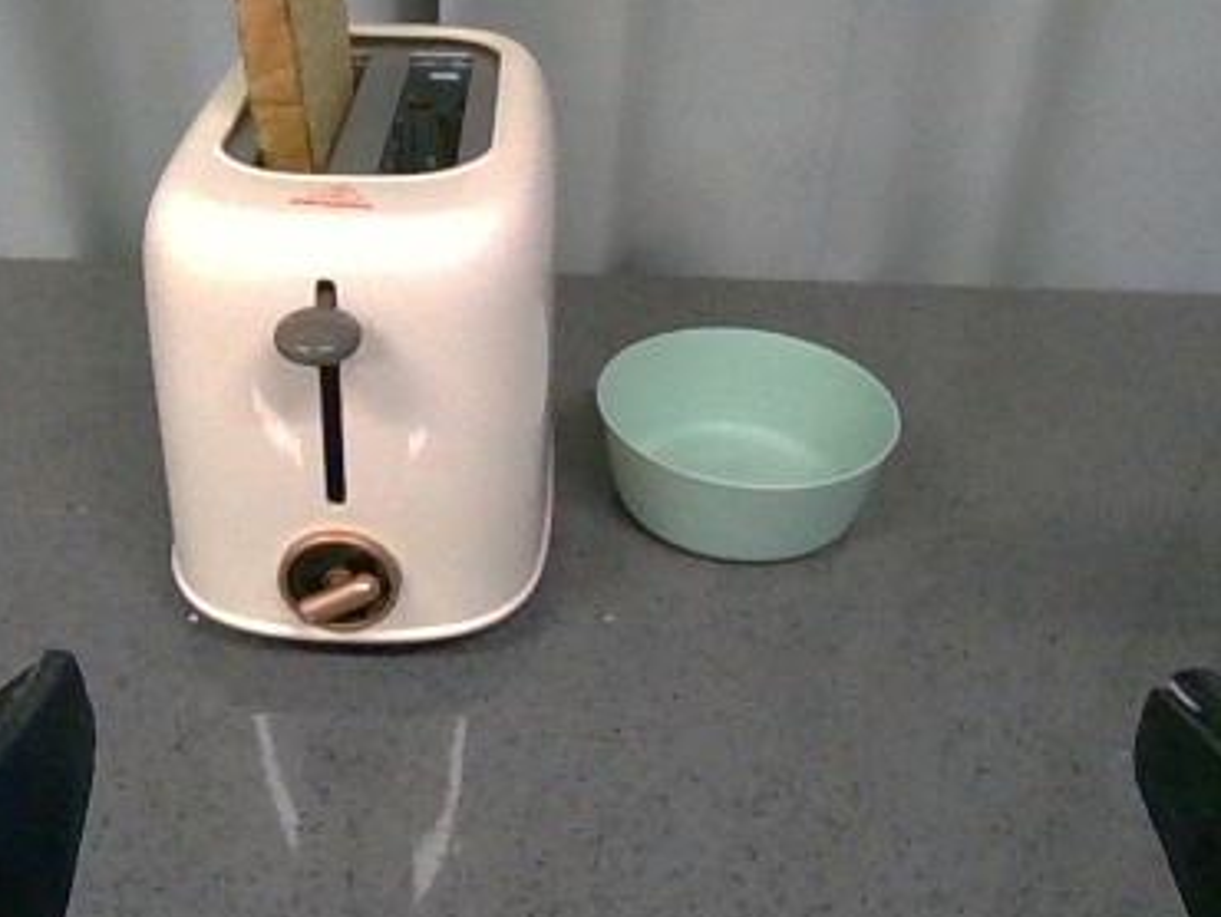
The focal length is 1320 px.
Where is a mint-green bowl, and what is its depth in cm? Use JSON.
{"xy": [747, 437], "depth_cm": 57.9}
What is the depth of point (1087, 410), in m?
0.620
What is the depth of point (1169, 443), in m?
0.595
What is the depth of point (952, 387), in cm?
63.7
